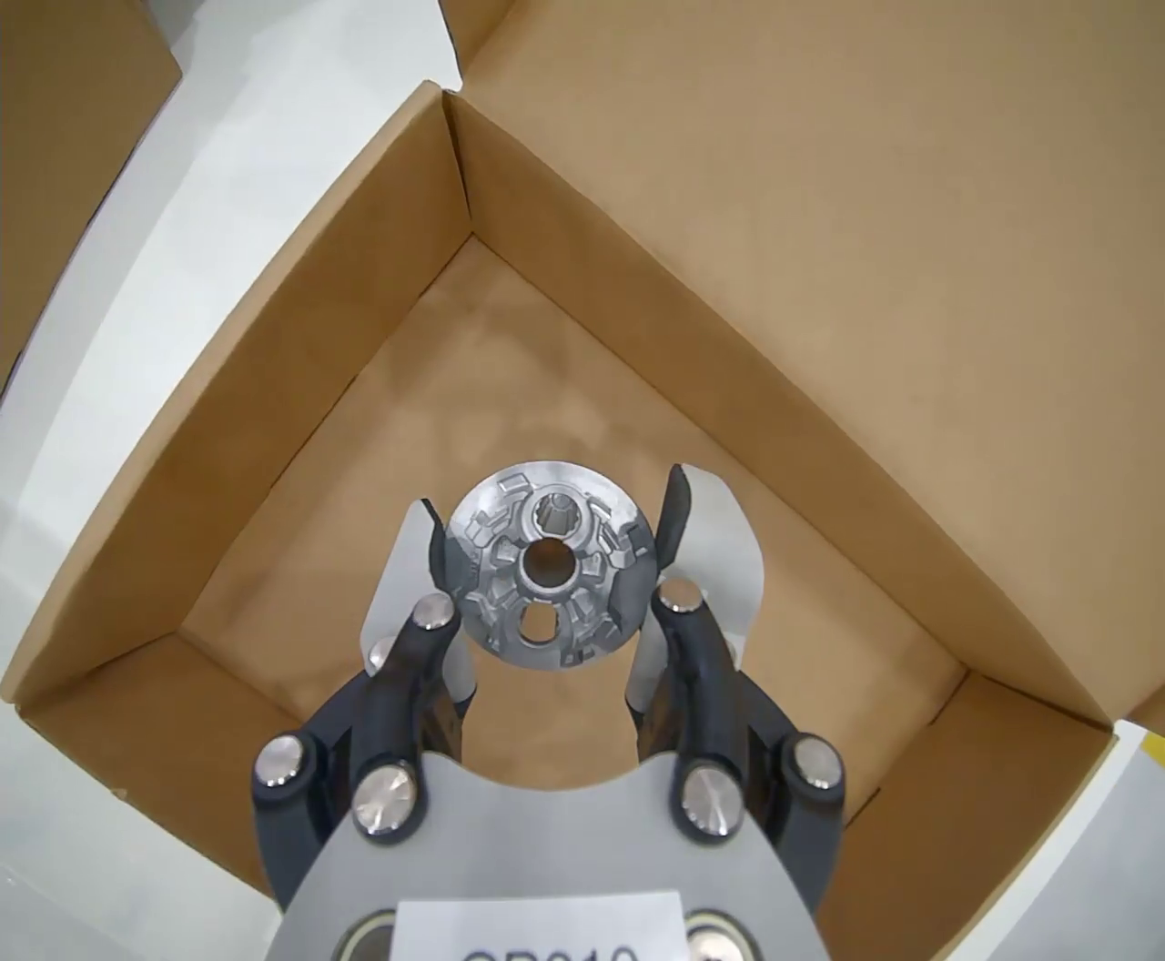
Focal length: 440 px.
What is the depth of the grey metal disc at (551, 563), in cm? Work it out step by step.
True size ≈ 5.3 cm
Edges: (551, 461), (551, 669)
Size in the image = 669 - 461 = 208 px
Distance = focal length × true size / size in the image = 440 × 5.3 / 208 = 11.2 cm
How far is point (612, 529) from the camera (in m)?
0.111
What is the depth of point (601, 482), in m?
0.113
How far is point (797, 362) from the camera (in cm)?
12.1
